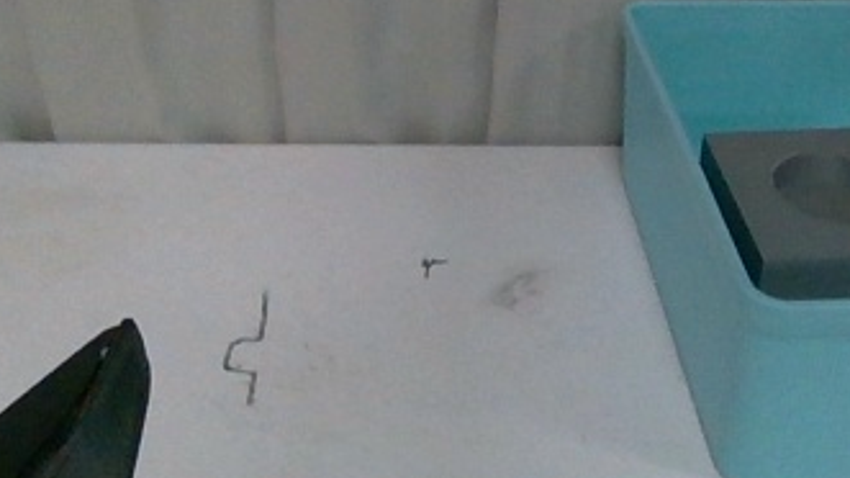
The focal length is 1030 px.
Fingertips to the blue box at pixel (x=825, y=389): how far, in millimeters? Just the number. 293
